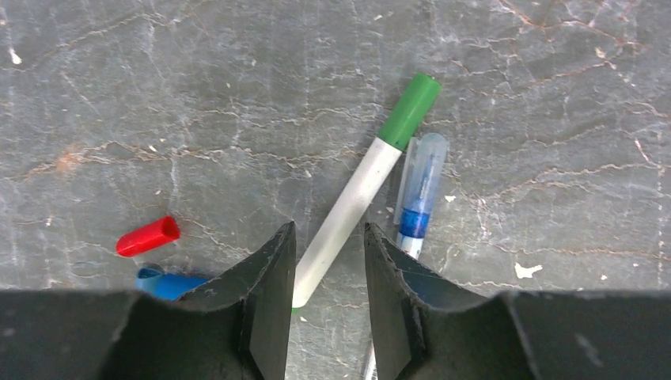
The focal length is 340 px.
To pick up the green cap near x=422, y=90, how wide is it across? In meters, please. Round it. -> ~0.01 m
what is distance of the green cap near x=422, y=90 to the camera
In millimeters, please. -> ~134 mm
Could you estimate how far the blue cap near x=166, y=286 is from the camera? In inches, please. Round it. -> ~7 in
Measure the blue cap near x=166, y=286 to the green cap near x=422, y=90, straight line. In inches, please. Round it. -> ~6 in
